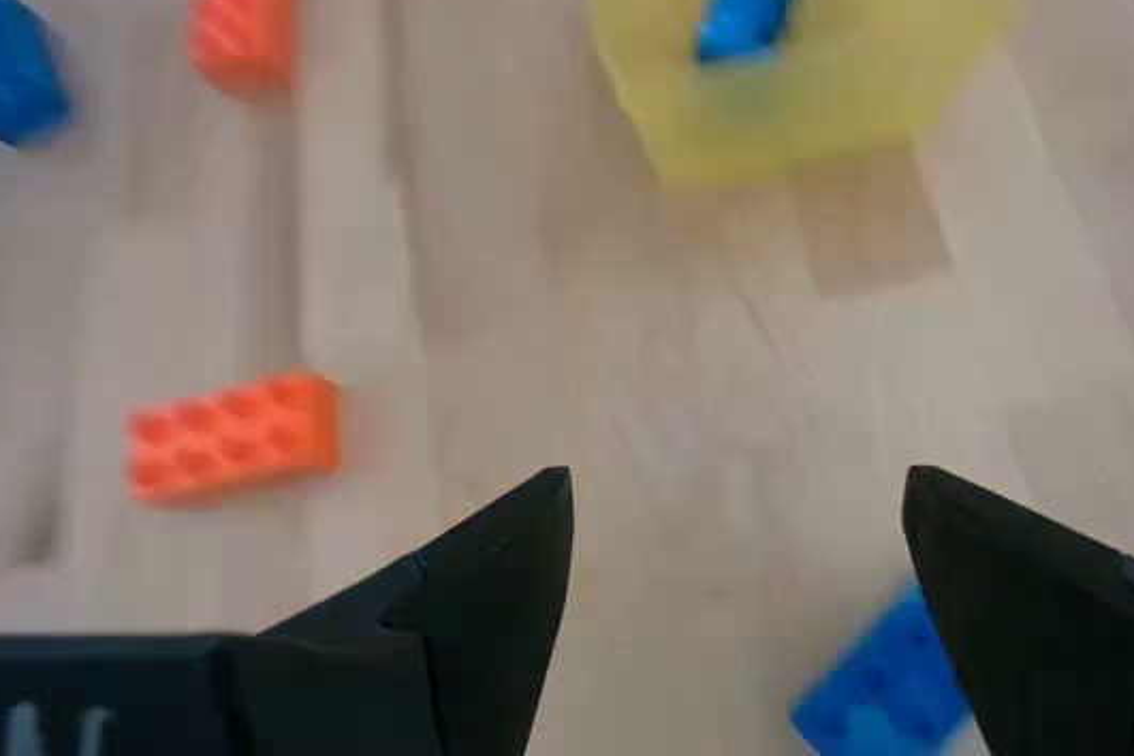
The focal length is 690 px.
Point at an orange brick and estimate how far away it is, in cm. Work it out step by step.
Position in the image: (250, 434)
Opposite edges: (222, 391), (244, 482)
Apparent size = sqrt((244 - 222)^2 + (482 - 391)^2) = 94 px
Real size: about 3.2 cm
Depth = focal length * real size / apparent size = 690 * 3.2 / 94 = 23.5 cm
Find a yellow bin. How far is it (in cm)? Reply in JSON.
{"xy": [853, 86], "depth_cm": 20.9}
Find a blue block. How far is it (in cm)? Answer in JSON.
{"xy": [883, 710], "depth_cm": 17.9}
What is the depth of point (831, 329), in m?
0.23
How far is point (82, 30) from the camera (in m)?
0.31
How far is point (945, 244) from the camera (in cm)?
23.8
